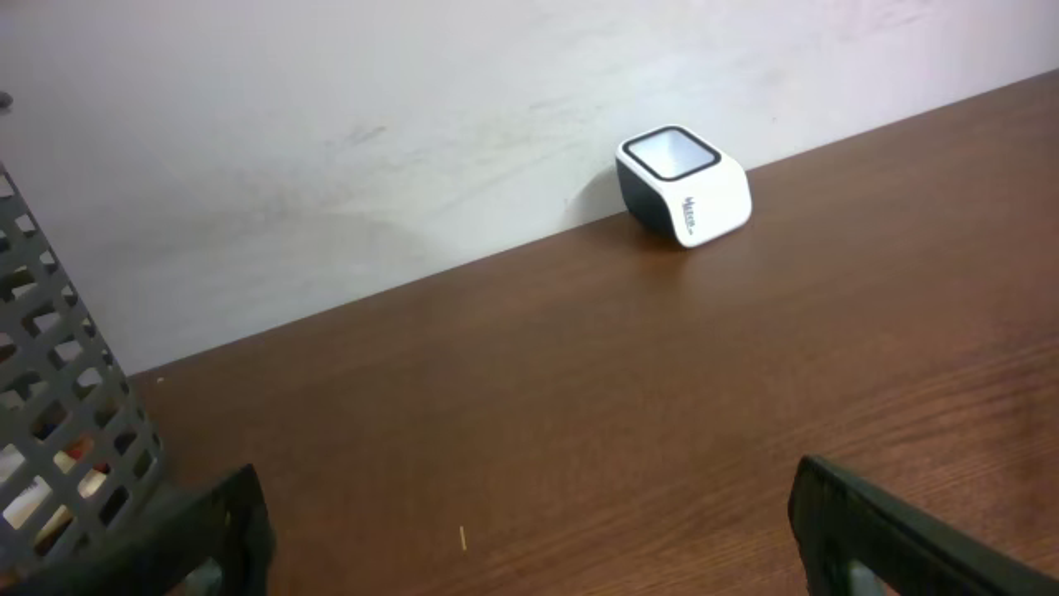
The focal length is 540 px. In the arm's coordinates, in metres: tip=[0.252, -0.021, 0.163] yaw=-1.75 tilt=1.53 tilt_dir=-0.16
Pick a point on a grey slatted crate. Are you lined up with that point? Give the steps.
Grey slatted crate: pixel (68, 399)
Where the gripper would land if lowered straight down: below the picture
Error right in the picture ~ -0.291 m
Error up in the picture ~ 0.173 m
Picture right, in the arm's axes = (cos(yaw), sin(yaw)) = (cos(-1.75), sin(-1.75)) = (-0.178, -0.984)
Picture up, in the arm's axes = (-sin(yaw), cos(yaw)) = (0.984, -0.178)
Move = error right * picture right + error up * picture up = -0.291 * (-0.178, -0.984) + 0.173 * (0.984, -0.178) = (0.222, 0.256) m
New position = tip + move = (0.252, -0.021) + (0.222, 0.256) = (0.474, 0.235) m
Distance to move = sqrt(0.222**2 + 0.256**2) = 0.339 m
Lined up (within 0.02 m)? 0.339 >= 0.02, so no
